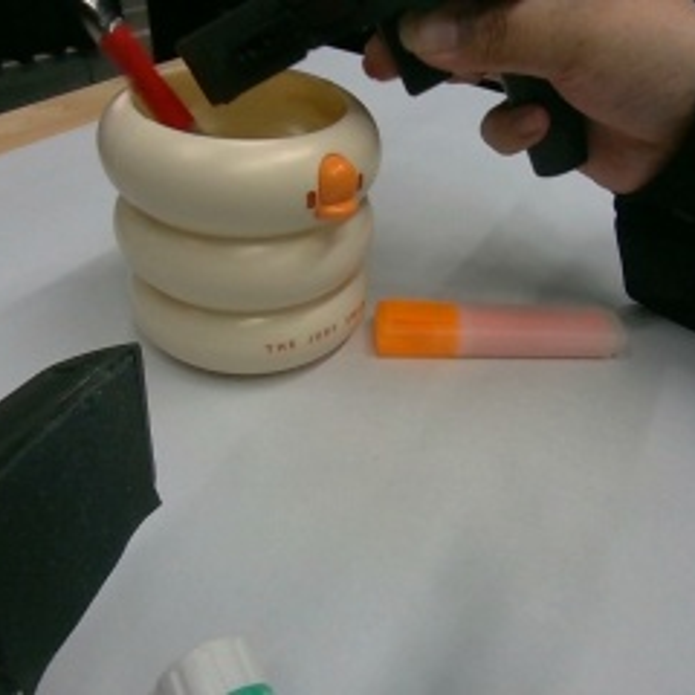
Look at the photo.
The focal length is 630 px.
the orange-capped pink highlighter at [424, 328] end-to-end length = 11.7 centimetres
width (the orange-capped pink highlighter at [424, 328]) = 2.1 centimetres
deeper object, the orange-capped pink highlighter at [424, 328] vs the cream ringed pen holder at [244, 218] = the orange-capped pink highlighter
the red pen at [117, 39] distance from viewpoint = 20.8 centimetres
